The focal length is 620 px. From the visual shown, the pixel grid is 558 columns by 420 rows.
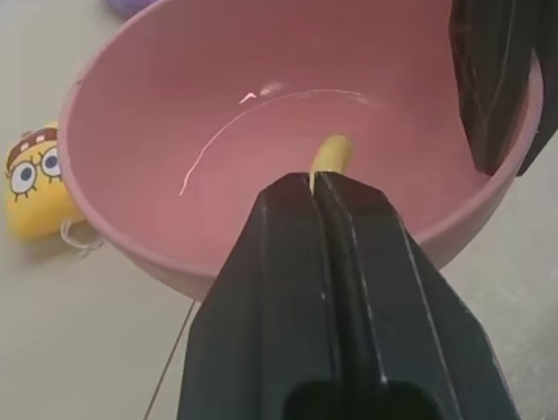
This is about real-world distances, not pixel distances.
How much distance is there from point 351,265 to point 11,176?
345 millimetres

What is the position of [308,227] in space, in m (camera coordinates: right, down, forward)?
(0.003, 0.002, 0.075)

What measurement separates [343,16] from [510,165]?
88 millimetres

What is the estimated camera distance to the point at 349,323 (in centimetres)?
6.5

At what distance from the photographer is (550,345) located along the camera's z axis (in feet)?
0.935

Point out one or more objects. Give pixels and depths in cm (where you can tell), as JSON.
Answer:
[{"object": "yellow nozzle", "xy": [329, 156]}, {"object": "bowl", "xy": [271, 131], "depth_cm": 20.7}]

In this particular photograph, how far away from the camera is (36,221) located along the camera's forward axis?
1.181 feet

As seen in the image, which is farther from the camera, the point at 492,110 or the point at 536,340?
the point at 536,340

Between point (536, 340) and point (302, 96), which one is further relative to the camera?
point (536, 340)

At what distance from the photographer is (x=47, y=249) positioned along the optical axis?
38.2 centimetres

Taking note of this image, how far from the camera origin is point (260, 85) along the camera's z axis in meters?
0.214

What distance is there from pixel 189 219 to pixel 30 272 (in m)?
0.224

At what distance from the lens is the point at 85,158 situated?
0.556 ft

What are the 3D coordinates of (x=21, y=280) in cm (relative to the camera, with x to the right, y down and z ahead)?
(-15.4, 4.2, 37.2)

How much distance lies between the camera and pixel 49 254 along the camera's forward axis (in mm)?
380

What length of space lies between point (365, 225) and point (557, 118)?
0.100 m

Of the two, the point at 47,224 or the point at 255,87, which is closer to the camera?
the point at 255,87

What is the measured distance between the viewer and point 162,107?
19.9 cm
